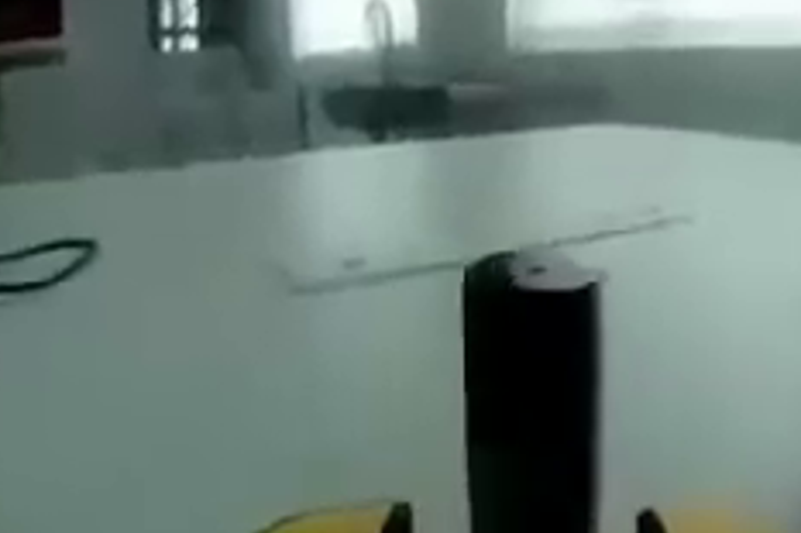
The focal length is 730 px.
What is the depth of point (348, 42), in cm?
320.1
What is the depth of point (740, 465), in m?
0.217
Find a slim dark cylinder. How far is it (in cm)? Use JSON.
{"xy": [527, 297], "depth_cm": 12.0}
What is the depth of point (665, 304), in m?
0.373
